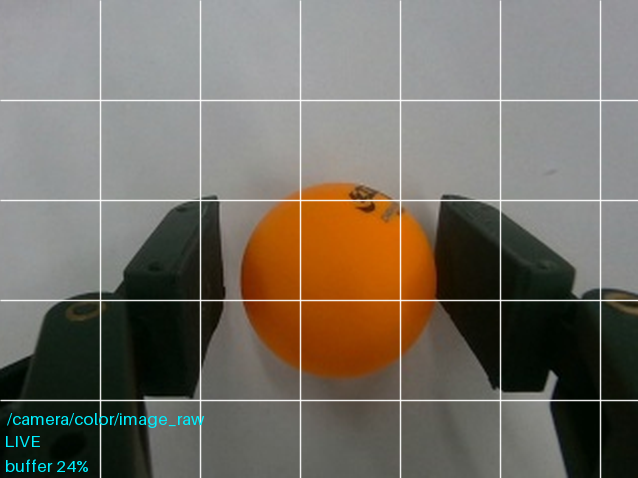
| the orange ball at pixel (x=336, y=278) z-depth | 3.0 in. |
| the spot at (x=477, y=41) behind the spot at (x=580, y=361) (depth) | 2.2 in. |
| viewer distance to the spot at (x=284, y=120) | 4.7 in. |
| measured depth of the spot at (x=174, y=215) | 3.4 in. |
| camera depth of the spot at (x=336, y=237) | 3.1 in. |
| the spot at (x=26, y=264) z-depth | 4.5 in. |
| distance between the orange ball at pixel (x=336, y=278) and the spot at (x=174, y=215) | 1.4 in. |
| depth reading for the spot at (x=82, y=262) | 4.5 in. |
